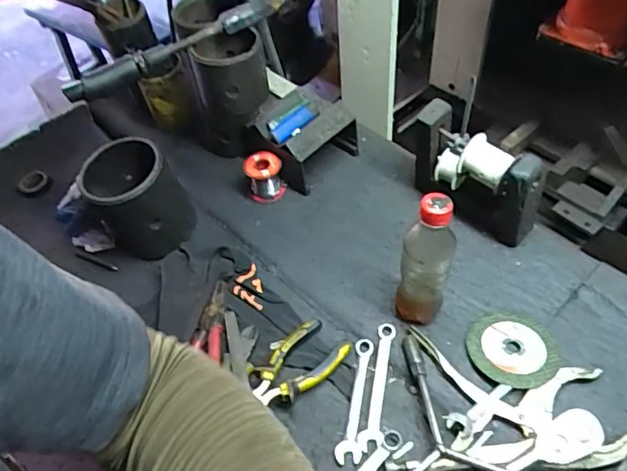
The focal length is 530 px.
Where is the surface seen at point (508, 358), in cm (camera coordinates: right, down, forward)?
(22.0, 13.8, 59.5)

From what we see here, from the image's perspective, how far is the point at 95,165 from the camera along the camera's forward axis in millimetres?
731

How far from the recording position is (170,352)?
33.1 centimetres

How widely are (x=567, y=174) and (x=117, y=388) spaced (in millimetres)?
828

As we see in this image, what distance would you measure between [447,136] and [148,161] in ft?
1.27

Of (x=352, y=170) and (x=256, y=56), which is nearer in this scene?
(x=256, y=56)

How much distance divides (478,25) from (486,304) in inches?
27.25

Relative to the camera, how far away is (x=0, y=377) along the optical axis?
23.9cm

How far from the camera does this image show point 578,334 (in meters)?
0.62

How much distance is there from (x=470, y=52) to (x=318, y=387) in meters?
0.92

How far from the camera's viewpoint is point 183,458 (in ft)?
0.92

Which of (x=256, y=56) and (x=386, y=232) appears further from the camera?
(x=386, y=232)

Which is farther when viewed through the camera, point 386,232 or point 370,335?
point 386,232

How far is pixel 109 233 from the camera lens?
761 mm

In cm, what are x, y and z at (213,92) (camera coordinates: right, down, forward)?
(-12.7, -18.1, 66.9)

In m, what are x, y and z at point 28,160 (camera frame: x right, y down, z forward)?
(-0.485, -0.127, 0.898)

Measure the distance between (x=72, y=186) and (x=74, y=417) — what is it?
672mm

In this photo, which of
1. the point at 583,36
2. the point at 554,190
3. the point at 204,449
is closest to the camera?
the point at 204,449

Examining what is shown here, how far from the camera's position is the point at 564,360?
1.927 ft

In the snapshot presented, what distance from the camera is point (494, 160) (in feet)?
2.13

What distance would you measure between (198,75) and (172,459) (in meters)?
0.50

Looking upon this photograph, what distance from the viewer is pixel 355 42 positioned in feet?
3.32

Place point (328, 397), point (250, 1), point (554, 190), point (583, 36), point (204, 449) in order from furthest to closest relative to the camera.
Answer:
point (554, 190), point (583, 36), point (250, 1), point (328, 397), point (204, 449)
